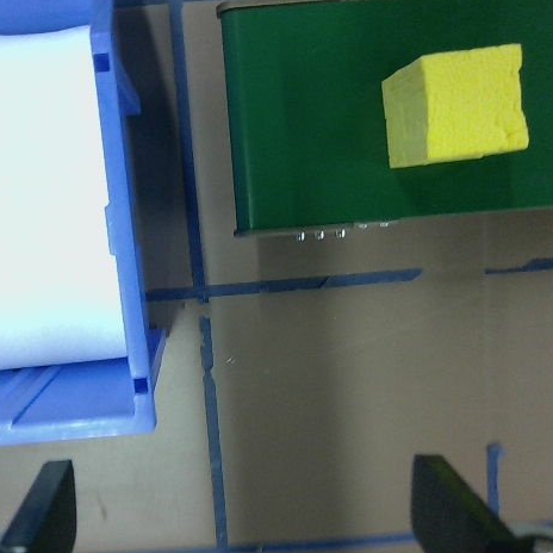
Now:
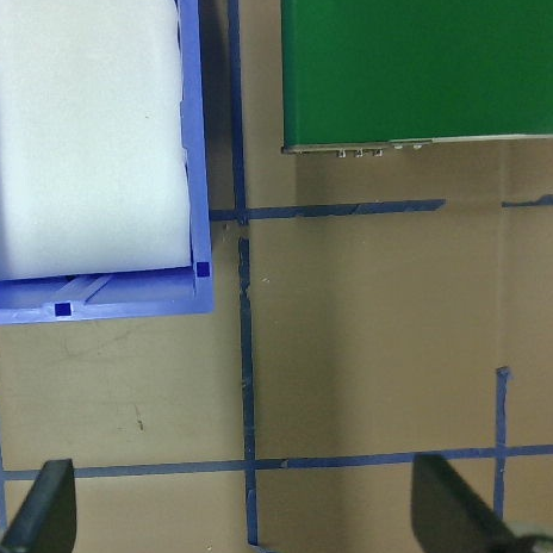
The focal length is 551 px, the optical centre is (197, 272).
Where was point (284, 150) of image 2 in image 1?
[236, 235]
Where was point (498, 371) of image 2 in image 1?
[489, 447]
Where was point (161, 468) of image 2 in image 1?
out of view
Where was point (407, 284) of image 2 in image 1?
[383, 359]
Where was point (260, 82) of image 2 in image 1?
[214, 150]
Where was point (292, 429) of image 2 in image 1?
[265, 515]
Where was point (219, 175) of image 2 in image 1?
[175, 251]
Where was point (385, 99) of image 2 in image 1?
[345, 177]
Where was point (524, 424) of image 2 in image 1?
[519, 501]
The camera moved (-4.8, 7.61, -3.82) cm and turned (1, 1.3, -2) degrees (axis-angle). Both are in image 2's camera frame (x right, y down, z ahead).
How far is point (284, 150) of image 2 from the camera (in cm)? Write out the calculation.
In image 1: (236, 235)
Lens distortion: small
With the camera's turn undone = (236, 235) rotated by (-1, -1.3, 2) degrees = (225, 246)
Parallax in y = 246 - 150 = 96 px
Pixels from centre = 246 - 272 = -26 px
Depth = (focal length · move down - pixels from centre · move ahead) / parallax = (551 · 7.61 - (-26) · (-3.82)) / 96 = (4193.11 - 99.32) / 96 = 4093.79 / 96 = 42.6 cm
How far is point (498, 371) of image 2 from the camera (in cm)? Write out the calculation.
In image 1: (489, 447)
Lens distortion: small
With the camera's turn undone = (489, 447) rotated by (-1, -1.3, 2) degrees = (468, 465)
Parallax in y = 465 - 371 = 94 px
Pixels from centre = 465 - 272 = 193 px
Depth = (focal length · move down - pixels from centre · move ahead) / parallax = (551 · 7.61 - 193 · (-3.82)) / 94 = (4193.11 - (-737.26)) / 94 = 4930.37 / 94 = 52.5 cm
